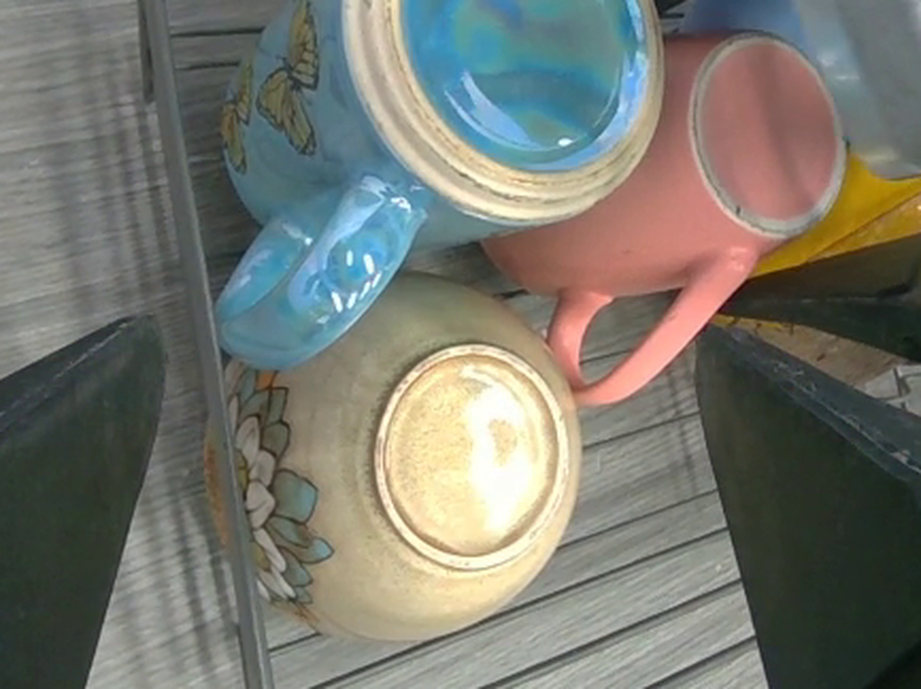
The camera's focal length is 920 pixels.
Suppose someone pokes the plain pink mug so it slides left in the picture; does it go toward the centre or away from the centre of the frame? Return JSON.
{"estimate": "toward the centre"}
In the picture, is moving to the plain pink mug from the centre a move away from or towards the left edge? Return JSON.
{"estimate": "away from"}
